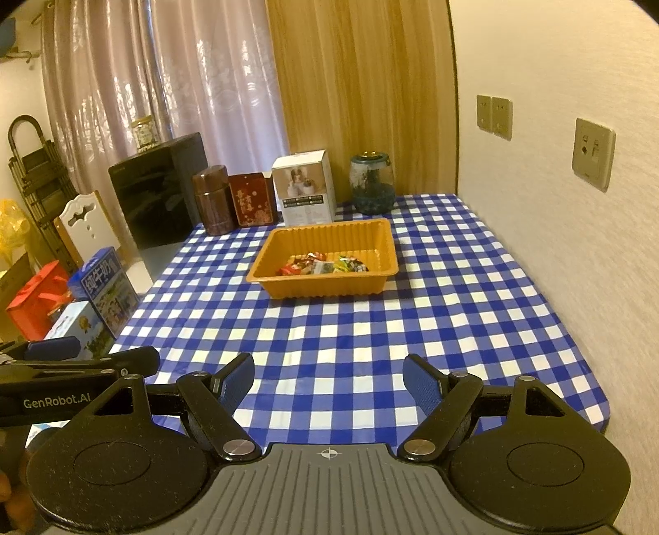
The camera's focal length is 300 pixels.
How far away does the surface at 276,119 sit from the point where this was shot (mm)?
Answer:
1526 millimetres.
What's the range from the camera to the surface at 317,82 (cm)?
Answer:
Approximately 73.1 centimetres.
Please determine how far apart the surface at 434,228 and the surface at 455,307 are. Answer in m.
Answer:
~0.308 metres
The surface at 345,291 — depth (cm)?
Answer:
57.4 centimetres from the camera.
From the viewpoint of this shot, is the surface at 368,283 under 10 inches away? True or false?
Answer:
false
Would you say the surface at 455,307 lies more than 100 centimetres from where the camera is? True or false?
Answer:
false
